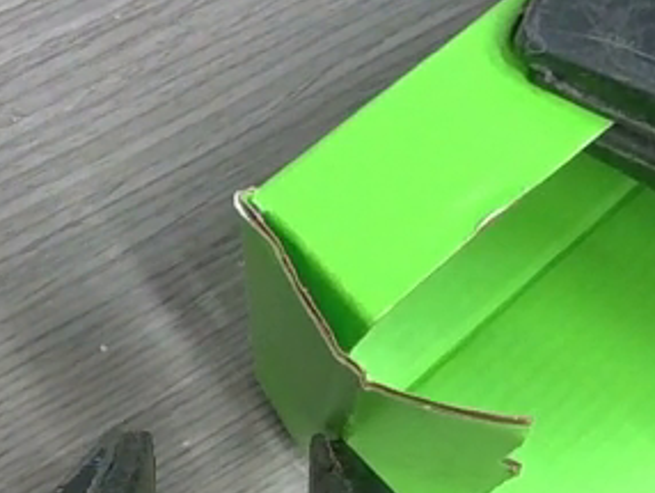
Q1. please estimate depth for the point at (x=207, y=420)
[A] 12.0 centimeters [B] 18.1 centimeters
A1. B

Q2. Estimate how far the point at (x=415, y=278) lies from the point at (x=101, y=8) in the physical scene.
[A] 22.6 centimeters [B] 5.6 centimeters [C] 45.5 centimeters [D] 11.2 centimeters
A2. D

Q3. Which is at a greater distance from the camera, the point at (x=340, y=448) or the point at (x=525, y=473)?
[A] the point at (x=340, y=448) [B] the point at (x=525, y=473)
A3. B

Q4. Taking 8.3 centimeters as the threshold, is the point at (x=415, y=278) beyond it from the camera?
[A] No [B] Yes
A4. B

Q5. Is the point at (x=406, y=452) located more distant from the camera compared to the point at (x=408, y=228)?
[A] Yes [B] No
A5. A

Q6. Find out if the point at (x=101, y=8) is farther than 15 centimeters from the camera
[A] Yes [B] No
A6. A

